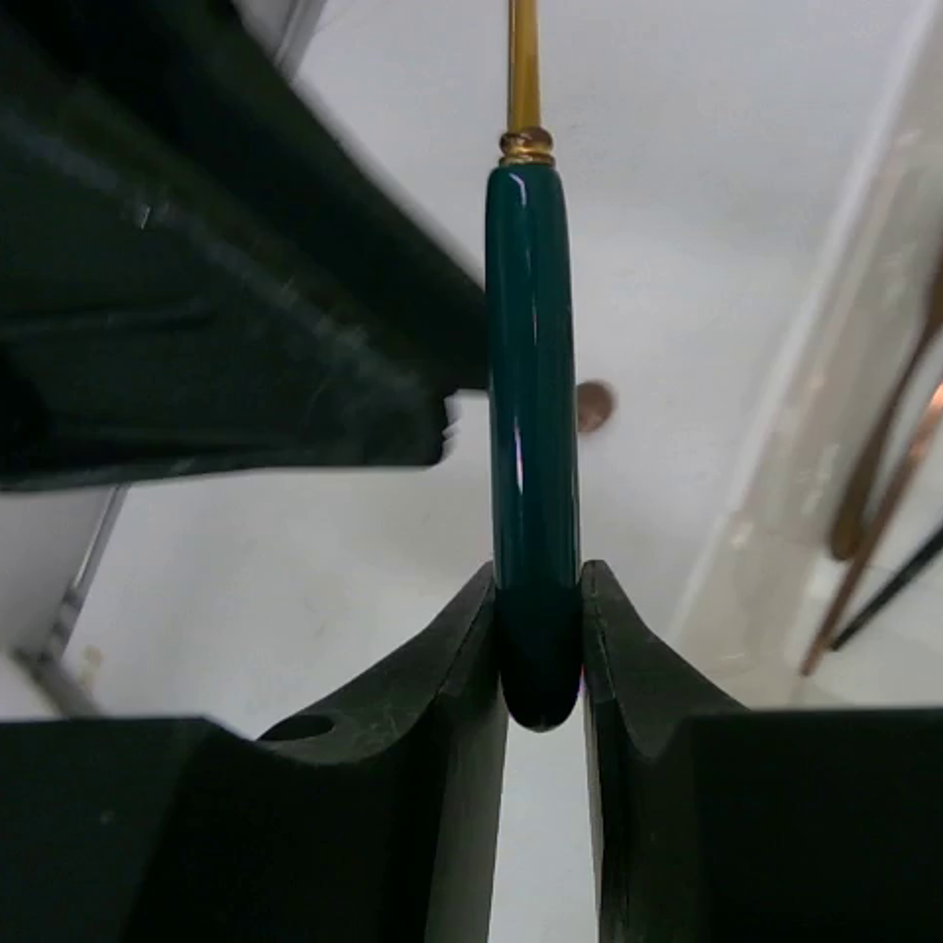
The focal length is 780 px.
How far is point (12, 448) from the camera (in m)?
0.118
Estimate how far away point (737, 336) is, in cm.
37.1
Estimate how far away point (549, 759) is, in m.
0.378
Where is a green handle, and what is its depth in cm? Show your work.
Pixel: (525, 215)
Endpoints: (525, 165), (541, 727)
Size in pixels = √((541 - 525)² + (727 - 165)²) = 562 px
Physical size ≈ 8.6 cm
Distance from the camera = focal length × physical size / size in pixels = 780 × 8.6 / 562 = 11.9 cm
